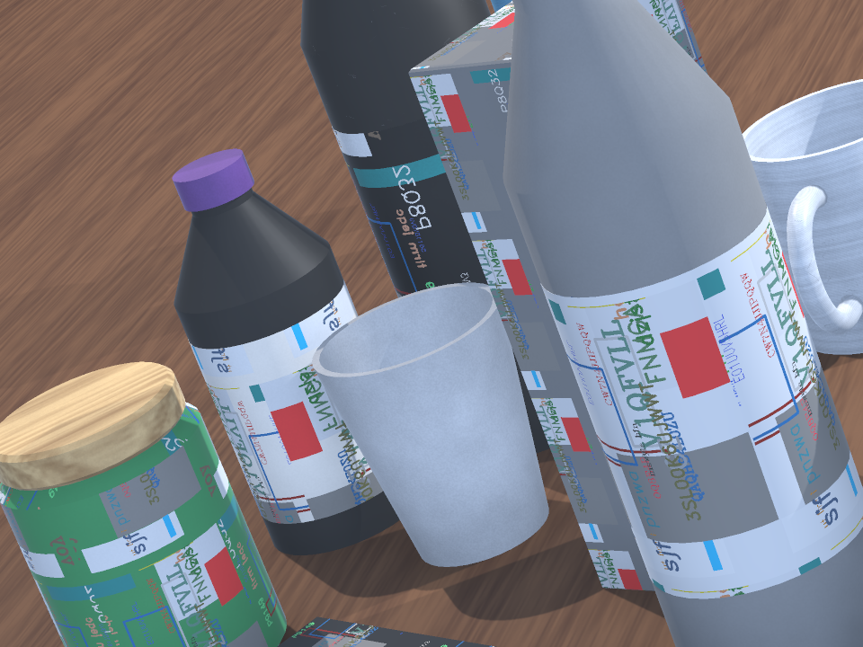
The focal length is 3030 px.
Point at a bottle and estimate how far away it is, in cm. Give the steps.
Position in the image: (264, 353)
Edges: (203, 156), (359, 541)
Apparent size = sqrt((359 - 203)^2 + (541 - 156)^2) = 415 px
Physical size: about 16.7 cm
Distance from the camera = focal length * physical size / apparent size = 3030 * 16.7 / 415 = 121.9 cm
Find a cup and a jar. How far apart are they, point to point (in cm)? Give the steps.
Cup: pixel (440, 420), depth: about 113.5 cm
Jar: pixel (132, 517), depth: about 110.0 cm
Difference in the image plane: about 11.7 cm
Depth difference = 113.5 - 110.0 = 3.5 cm
Distance = sqrt(difference in the image plane^2 + depth difference^2) = sqrt(11.7^2 + 3.5^2) = 12.2 cm
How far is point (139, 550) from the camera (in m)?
1.10
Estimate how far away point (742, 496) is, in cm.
95.8
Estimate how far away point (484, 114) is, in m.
1.02
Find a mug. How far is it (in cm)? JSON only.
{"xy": [818, 206], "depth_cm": 118.5}
